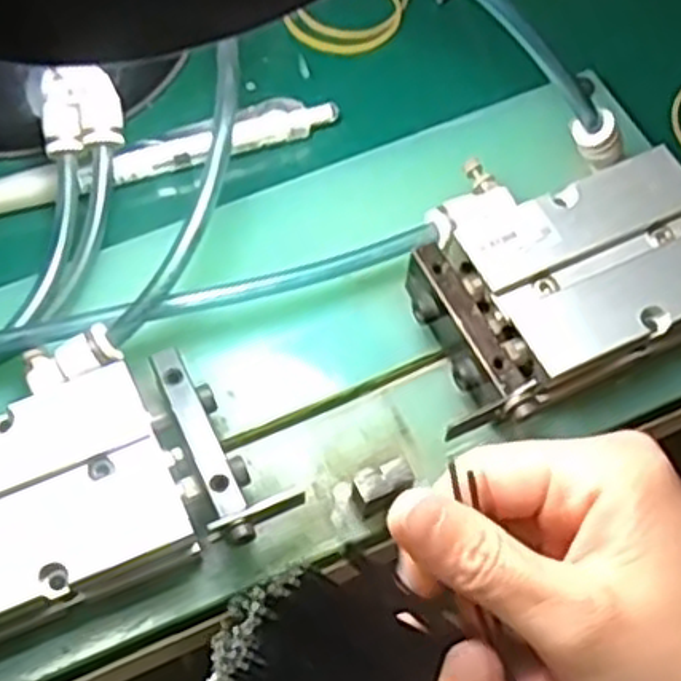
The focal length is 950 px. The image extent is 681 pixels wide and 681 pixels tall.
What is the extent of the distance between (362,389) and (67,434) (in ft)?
0.28

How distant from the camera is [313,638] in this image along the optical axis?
0.788 feet

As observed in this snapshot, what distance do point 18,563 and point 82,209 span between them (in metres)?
0.12

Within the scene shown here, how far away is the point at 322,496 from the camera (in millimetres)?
263

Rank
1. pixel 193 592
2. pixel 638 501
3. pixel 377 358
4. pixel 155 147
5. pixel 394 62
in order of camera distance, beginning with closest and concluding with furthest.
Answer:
pixel 638 501
pixel 193 592
pixel 377 358
pixel 155 147
pixel 394 62

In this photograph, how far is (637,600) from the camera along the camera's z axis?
214mm

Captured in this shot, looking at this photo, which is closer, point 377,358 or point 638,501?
point 638,501

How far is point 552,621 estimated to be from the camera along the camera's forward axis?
0.22 m

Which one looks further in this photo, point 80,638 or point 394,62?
point 394,62

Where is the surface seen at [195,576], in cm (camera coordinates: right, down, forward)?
(-4.0, 6.4, 25.2)

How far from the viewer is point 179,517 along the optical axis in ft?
0.77

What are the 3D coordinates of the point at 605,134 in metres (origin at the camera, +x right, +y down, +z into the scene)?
(0.078, -0.060, 0.290)

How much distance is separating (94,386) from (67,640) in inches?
2.69

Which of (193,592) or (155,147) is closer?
(193,592)

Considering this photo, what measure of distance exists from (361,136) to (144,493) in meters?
0.16

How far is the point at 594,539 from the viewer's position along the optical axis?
230 millimetres

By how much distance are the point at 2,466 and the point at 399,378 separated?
11.5 centimetres

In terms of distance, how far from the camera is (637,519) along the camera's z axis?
0.22 m

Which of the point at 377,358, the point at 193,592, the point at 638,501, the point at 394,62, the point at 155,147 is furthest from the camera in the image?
the point at 394,62

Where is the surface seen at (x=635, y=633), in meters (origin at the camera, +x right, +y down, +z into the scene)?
(0.066, 0.066, 0.210)

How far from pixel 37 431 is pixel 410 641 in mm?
114

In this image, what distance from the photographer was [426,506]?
0.22m

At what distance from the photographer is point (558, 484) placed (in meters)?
0.23
